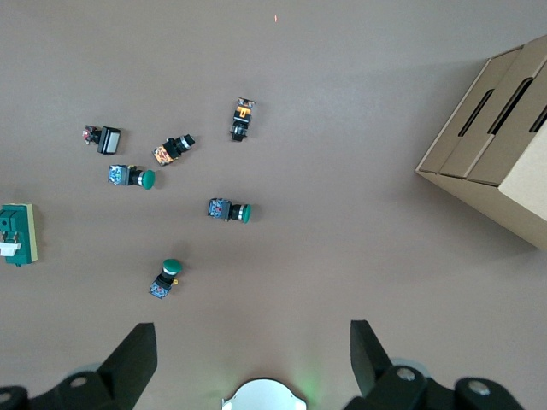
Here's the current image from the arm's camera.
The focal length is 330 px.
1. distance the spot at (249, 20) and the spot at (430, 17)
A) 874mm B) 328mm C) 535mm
B
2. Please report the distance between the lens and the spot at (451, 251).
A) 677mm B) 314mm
A
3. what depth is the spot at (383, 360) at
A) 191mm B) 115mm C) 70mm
B
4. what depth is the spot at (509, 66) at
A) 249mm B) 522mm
B
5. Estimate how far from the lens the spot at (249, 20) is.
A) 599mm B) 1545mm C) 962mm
A
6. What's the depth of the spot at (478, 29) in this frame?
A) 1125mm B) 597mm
B
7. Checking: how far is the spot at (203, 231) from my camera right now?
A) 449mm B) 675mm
B
